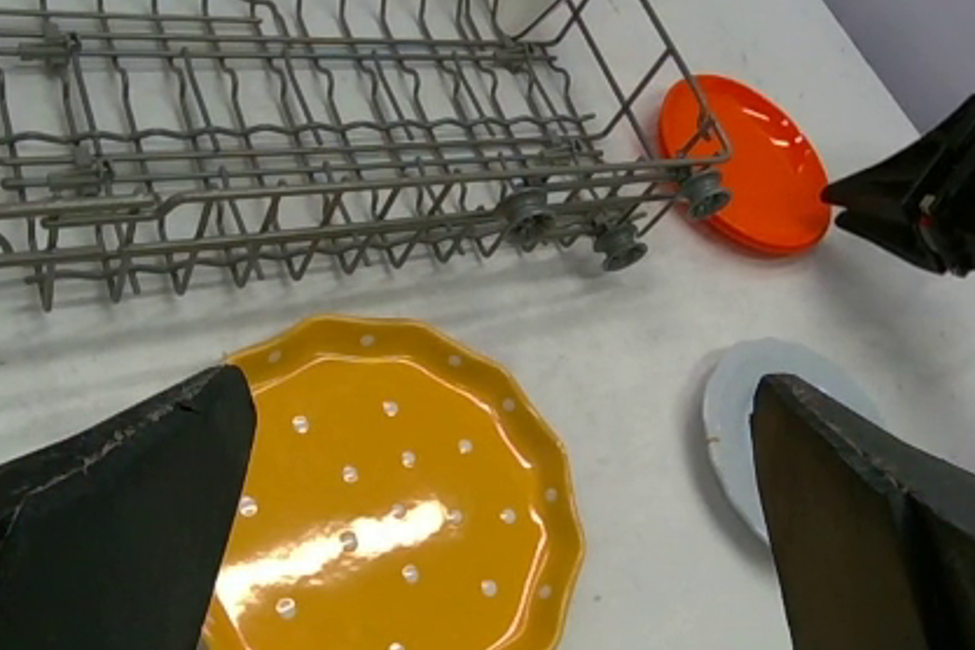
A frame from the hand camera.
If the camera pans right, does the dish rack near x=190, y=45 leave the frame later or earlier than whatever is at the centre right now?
earlier

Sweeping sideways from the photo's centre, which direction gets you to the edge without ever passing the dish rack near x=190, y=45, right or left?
right

